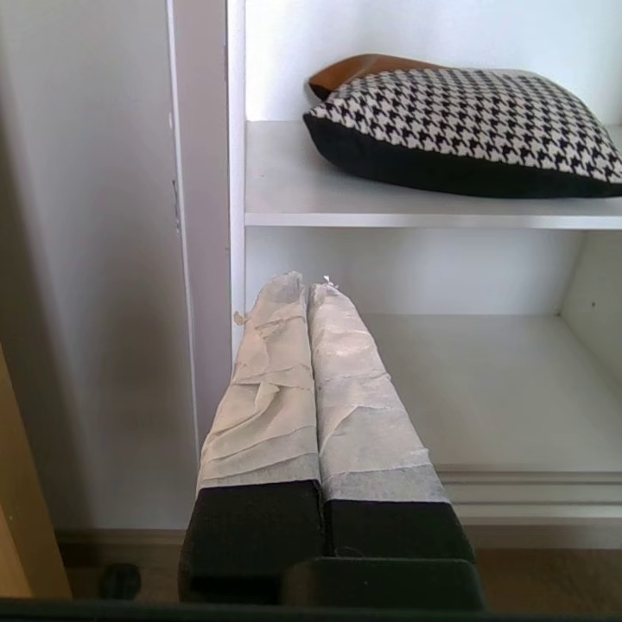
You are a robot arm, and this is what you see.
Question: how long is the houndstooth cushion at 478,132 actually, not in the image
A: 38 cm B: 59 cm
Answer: A

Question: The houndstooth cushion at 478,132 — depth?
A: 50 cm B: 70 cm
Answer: B

